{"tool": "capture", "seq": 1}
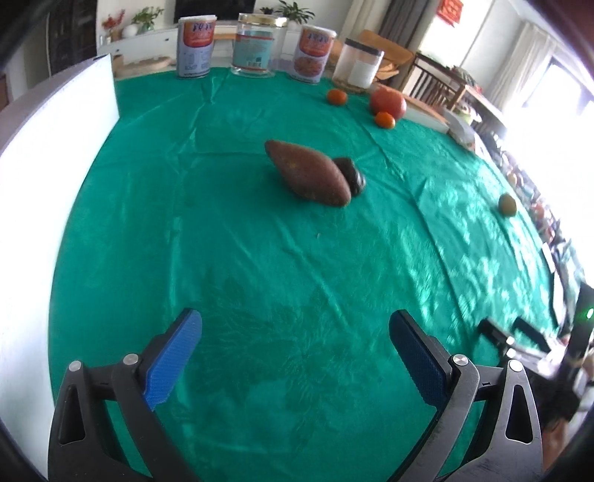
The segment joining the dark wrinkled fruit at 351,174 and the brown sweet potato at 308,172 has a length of 4.1 centimetres.
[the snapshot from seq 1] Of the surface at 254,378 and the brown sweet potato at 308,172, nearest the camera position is the surface at 254,378.
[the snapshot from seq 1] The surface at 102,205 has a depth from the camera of 14.0 centimetres.
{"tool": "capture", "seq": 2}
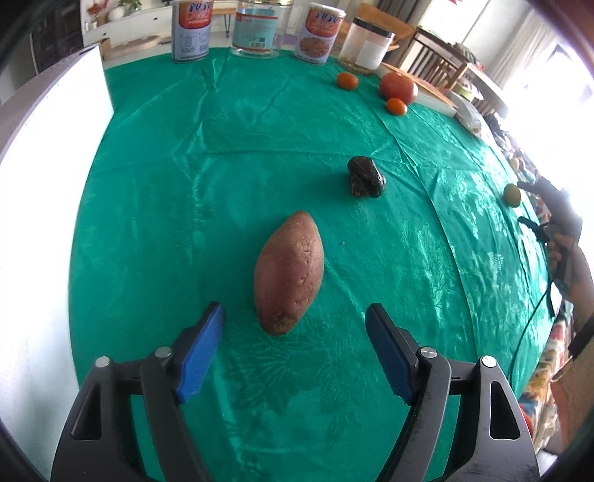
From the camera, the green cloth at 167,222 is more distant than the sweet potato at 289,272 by 3.1 centimetres.
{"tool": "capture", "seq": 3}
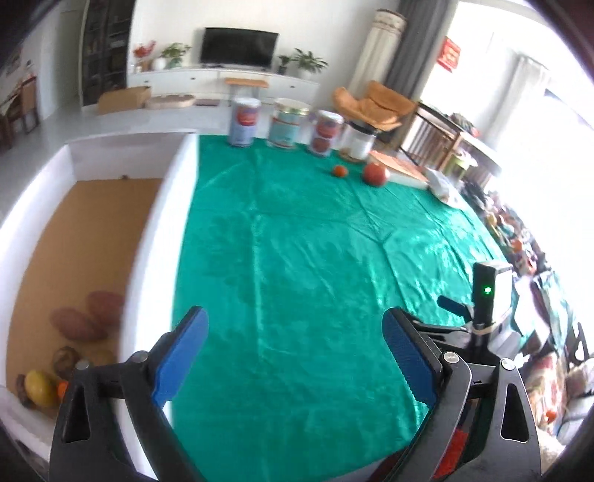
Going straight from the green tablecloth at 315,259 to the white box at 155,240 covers 22.8 centimetres.
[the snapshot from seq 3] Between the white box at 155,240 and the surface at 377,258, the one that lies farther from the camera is the surface at 377,258.
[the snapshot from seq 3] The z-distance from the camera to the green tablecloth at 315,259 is 34.5 centimetres.
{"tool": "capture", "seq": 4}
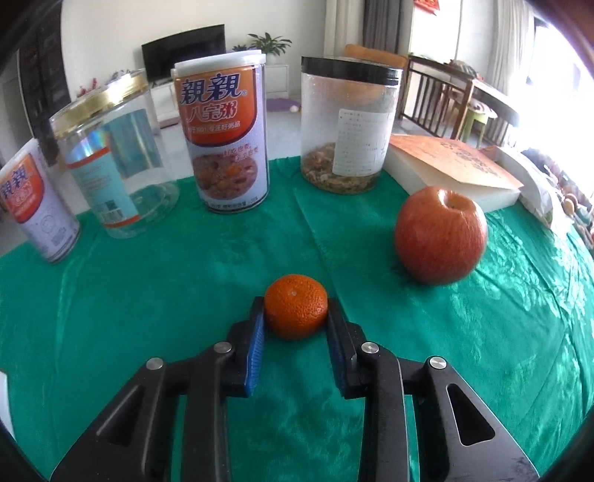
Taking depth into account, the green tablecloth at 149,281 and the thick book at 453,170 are 27.0 centimetres apart.
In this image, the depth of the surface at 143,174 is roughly 14.4 centimetres.
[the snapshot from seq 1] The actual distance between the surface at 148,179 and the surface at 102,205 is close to 4.8 centimetres.
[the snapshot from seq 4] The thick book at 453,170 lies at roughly 16.8 centimetres from the camera.
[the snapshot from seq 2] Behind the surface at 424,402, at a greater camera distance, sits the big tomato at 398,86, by 23.1 centimetres.
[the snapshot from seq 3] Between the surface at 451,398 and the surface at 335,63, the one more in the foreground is the surface at 451,398.
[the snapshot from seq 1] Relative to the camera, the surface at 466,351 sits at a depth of 15.1 centimetres.
